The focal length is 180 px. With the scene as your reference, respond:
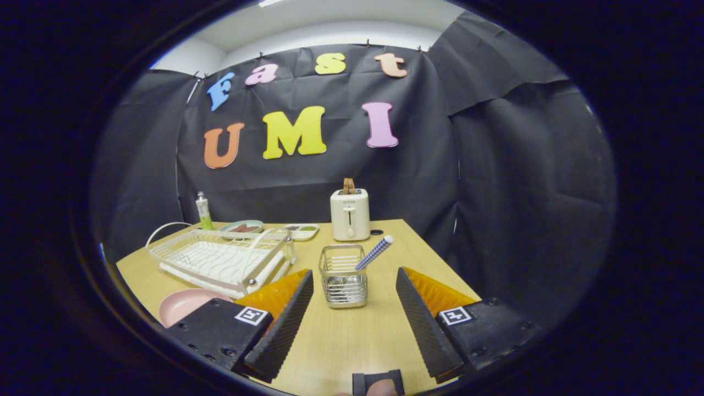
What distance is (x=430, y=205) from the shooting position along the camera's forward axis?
924mm

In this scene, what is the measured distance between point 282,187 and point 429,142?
83.0cm

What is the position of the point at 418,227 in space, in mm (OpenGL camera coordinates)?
(343, -159, -940)

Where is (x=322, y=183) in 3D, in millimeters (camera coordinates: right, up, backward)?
(-173, 108, -861)

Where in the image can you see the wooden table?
[352, 341]

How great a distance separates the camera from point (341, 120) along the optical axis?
828mm

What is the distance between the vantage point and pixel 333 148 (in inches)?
33.25

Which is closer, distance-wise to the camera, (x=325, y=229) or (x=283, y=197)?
(x=325, y=229)

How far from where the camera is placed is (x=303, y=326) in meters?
0.188

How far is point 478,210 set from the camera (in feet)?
2.312

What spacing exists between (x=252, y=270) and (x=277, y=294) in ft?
0.618

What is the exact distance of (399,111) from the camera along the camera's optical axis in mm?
826

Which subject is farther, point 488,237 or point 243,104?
point 243,104

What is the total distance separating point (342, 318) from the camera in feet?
0.701

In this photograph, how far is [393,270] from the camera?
1.155ft

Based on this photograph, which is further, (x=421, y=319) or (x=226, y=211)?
(x=226, y=211)

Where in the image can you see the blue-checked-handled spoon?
[375, 252]

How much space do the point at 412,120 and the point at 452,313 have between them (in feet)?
3.363

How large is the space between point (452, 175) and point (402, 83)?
69.2cm
